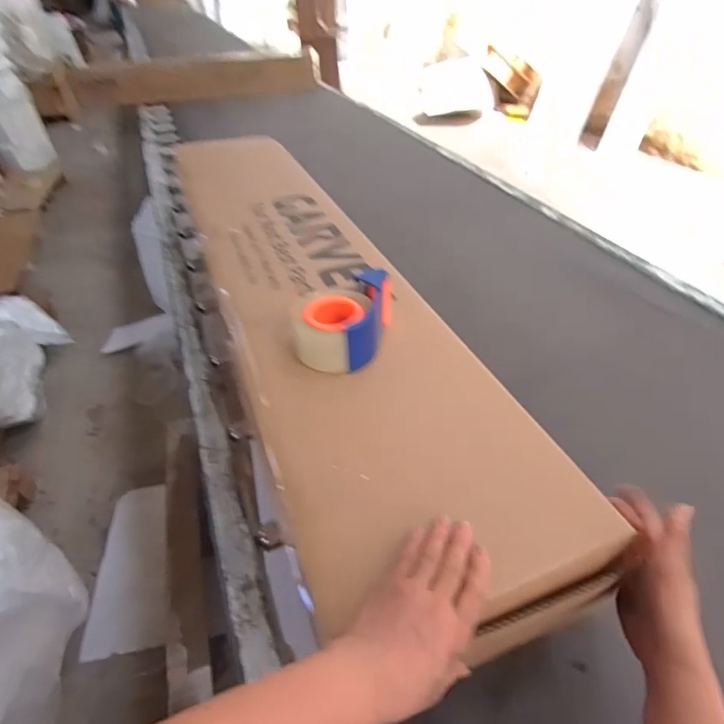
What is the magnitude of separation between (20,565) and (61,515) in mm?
713

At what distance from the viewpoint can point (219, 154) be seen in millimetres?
1202

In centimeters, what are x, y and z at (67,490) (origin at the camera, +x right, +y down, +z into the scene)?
(-106.9, 46.7, 168.4)

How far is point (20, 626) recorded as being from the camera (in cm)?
97.6

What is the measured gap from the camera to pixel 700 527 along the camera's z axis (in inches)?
29.76

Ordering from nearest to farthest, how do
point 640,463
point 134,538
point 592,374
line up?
point 640,463 → point 592,374 → point 134,538

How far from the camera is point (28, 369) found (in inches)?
69.55

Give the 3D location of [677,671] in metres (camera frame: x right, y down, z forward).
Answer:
(0.238, 0.234, 0.350)

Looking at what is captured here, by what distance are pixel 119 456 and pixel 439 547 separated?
1.720 metres

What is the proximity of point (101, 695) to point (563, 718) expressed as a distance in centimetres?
125.3

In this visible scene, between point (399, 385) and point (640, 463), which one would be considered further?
point (640, 463)

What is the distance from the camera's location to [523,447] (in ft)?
1.687

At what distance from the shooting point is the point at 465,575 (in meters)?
0.377

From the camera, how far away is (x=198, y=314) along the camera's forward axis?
1.028 m

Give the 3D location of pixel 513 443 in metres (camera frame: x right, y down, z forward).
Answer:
(0.170, 0.091, 0.521)

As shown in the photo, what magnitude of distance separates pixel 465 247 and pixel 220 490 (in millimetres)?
761

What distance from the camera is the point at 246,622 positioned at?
539 mm

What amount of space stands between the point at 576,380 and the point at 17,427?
6.343ft

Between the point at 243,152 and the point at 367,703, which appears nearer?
the point at 367,703

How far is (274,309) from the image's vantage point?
690 millimetres

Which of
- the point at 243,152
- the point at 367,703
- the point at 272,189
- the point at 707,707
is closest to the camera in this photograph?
the point at 367,703

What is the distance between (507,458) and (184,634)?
104.5 centimetres

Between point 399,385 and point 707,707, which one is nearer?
point 707,707
